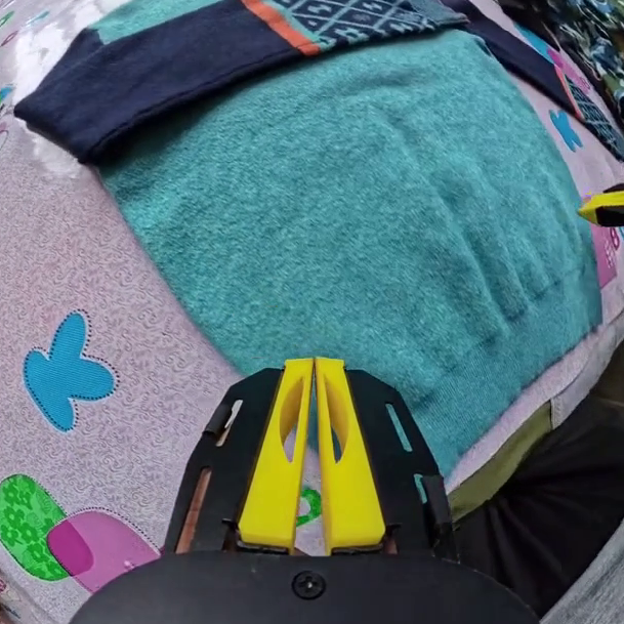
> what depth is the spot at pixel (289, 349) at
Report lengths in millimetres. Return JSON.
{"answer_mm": 203}
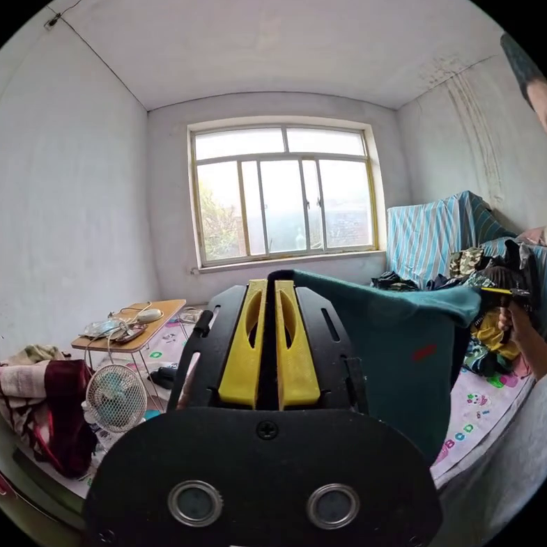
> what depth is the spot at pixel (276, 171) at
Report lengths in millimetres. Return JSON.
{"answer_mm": 2337}
